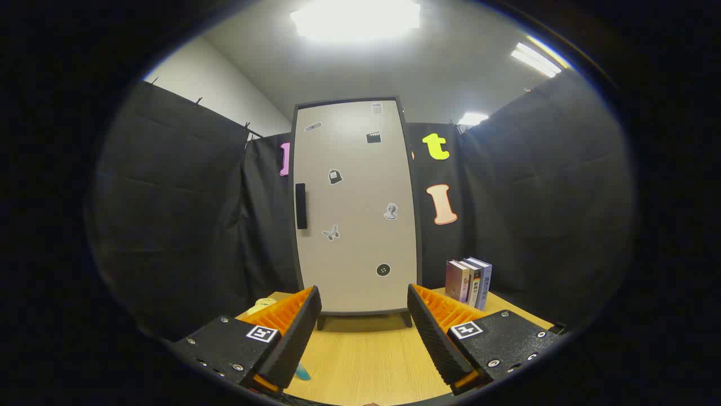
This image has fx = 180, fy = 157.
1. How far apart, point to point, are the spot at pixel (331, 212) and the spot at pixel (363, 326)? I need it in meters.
Approximately 0.464 meters
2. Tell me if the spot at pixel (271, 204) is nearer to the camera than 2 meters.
Yep
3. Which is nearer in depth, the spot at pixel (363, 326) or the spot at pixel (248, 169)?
The spot at pixel (363, 326)
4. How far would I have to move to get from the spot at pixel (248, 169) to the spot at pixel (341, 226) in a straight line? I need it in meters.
Approximately 1.280 meters
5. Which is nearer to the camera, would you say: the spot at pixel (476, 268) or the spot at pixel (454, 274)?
The spot at pixel (476, 268)
